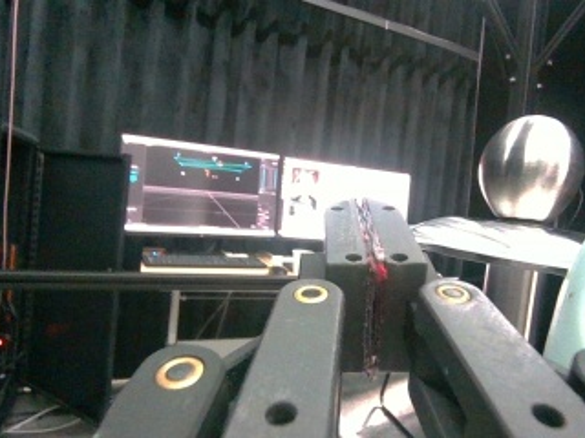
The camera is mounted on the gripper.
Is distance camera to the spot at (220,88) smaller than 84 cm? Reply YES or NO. NO.
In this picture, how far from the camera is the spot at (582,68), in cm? 122.4 cm.
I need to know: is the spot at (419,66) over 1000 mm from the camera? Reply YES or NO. YES.
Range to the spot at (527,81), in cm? 135.9 cm.
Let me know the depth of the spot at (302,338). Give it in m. 0.063 m.
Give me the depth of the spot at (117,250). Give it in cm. 143.5 cm.
